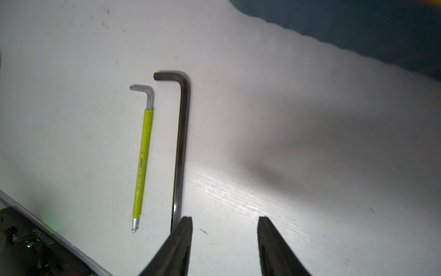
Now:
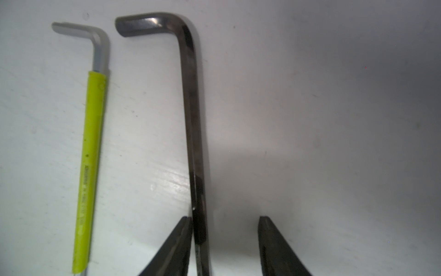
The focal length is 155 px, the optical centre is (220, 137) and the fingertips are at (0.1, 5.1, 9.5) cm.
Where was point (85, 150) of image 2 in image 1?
[141, 149]
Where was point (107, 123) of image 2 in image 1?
[152, 135]
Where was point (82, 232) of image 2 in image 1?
[138, 194]
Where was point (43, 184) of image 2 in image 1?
[121, 168]
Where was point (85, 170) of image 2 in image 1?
[140, 160]
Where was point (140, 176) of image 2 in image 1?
[167, 165]
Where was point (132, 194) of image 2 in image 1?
[163, 175]
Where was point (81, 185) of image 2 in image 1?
[138, 168]
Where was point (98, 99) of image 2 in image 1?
[148, 122]
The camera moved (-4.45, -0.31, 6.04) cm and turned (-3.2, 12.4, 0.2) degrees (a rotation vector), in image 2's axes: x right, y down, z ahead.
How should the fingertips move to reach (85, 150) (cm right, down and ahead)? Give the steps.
Same point in image 1: (141, 149)
Lens distortion: small
With the camera's turn undone = (141, 149) rotated by (3.2, -12.4, -0.2) degrees = (93, 142)
Parallax in x = 93 - 85 = 8 px, too small to triangulate
Estimated depth ≈ 9.2 cm
Right of the camera = (x - centre x) * depth / focal length = (85 - 220) * 9.2 / 155 = -8.0 cm
Down from the camera = (y - centre y) * depth / focal length = (150 - 137) * 9.2 / 155 = 0.8 cm
From the fingertips = (right, down, depth) - fingertips = (-8.0, 0.8, 9.2) - (0.1, 5.1, 9.5) = (-8.1, -4.3, -0.3) cm
Between the fingers? no
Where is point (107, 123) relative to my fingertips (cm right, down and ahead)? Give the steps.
Same point in image 1: (152, 135)
Lens distortion: small
With the camera's turn undone = (152, 135) rotated by (3.2, -12.4, -0.2) degrees = (107, 126)
Parallax in y = 126 - 123 = 3 px, too small to triangulate
Estimated depth ≈ 9.6 cm
Right of the camera = (x - centre x) * depth / focal length = (107 - 220) * 9.6 / 155 = -7.0 cm
Down from the camera = (y - centre y) * depth / focal length = (123 - 137) * 9.6 / 155 = -0.9 cm
From the fingertips = (right, down, depth) - fingertips = (-7.0, -0.9, 9.6) - (0.1, 5.1, 9.5) = (-7.1, -6.0, 0.1) cm
Between the fingers? no
